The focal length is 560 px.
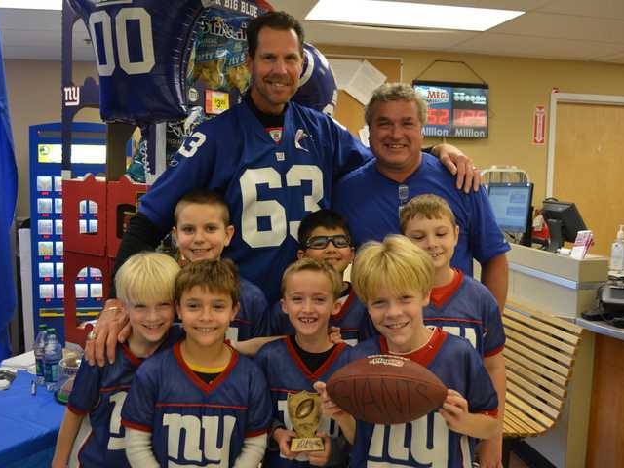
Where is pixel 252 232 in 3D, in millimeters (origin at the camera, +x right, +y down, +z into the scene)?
(-189, -5, 1774)

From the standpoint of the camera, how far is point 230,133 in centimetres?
181

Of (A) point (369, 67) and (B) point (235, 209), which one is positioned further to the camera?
(A) point (369, 67)

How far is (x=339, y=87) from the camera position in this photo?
565 centimetres

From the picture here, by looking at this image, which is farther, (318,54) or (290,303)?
(318,54)

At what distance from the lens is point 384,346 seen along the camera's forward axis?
1.41 metres

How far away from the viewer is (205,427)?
140 cm

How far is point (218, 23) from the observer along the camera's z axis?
2.46 meters

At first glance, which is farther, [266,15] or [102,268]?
[102,268]

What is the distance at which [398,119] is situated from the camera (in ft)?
5.78

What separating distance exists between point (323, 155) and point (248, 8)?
910 mm

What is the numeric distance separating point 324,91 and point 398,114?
1.17m

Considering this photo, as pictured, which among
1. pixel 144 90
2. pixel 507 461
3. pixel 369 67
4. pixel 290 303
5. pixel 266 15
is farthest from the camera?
pixel 369 67

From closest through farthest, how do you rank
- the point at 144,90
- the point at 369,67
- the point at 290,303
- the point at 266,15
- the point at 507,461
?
the point at 290,303 < the point at 266,15 < the point at 144,90 < the point at 507,461 < the point at 369,67

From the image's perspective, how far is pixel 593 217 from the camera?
255 inches

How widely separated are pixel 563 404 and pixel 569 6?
306cm

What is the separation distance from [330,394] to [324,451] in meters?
0.18

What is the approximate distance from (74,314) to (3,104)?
1.41 m

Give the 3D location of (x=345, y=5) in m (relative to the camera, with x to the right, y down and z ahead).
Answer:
(0.26, -1.74, 4.29)

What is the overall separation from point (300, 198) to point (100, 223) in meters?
1.28

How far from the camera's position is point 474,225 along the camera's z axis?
184 centimetres

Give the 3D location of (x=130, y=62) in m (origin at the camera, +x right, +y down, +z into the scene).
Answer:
(-0.68, -0.64, 2.09)

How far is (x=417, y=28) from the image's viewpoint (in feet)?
16.3
